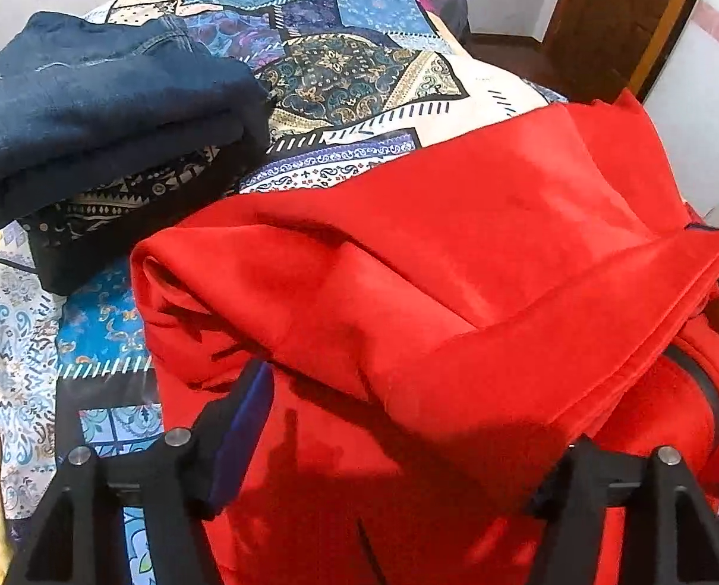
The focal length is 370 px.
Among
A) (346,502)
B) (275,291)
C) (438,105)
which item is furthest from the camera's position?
(438,105)

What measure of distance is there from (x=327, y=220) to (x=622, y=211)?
19.0 centimetres

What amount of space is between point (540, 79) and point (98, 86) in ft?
6.609

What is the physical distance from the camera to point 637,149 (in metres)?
0.223

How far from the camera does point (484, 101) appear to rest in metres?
0.308

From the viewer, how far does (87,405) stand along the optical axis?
224 millimetres

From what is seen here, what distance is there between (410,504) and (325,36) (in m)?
0.455

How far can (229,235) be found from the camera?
172mm

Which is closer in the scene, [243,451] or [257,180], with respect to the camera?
[243,451]

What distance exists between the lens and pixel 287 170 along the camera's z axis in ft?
0.945

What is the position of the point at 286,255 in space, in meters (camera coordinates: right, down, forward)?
(-0.035, -0.017, 0.170)

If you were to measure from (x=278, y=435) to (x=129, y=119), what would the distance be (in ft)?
0.667

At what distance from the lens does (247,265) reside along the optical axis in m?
0.171

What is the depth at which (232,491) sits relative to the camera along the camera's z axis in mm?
75

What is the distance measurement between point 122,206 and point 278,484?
237 mm

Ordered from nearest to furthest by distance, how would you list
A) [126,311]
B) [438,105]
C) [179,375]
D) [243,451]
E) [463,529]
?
1. [243,451]
2. [463,529]
3. [179,375]
4. [126,311]
5. [438,105]

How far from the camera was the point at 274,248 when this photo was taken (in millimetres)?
171

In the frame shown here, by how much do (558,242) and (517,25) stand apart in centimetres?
224.7

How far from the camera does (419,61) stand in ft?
1.068

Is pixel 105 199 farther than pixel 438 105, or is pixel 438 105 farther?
pixel 438 105

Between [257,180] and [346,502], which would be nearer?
[346,502]

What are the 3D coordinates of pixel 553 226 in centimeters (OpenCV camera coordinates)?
(10.7, -3.6, 18.0)

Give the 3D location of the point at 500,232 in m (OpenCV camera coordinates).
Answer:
(0.074, -0.031, 0.180)
